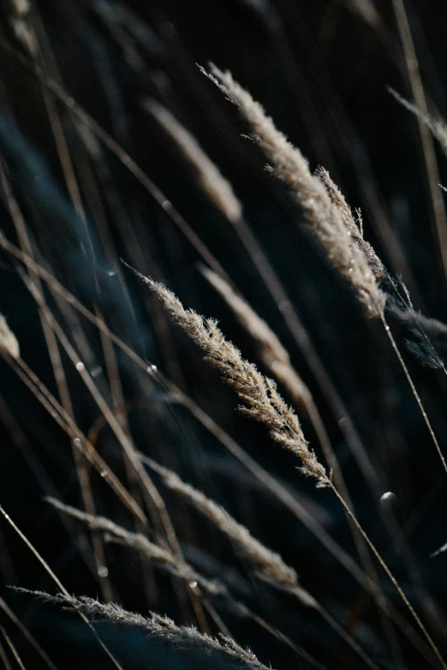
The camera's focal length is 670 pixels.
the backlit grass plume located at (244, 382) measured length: 5.5 inches.
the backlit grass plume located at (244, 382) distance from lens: 12.9 inches.
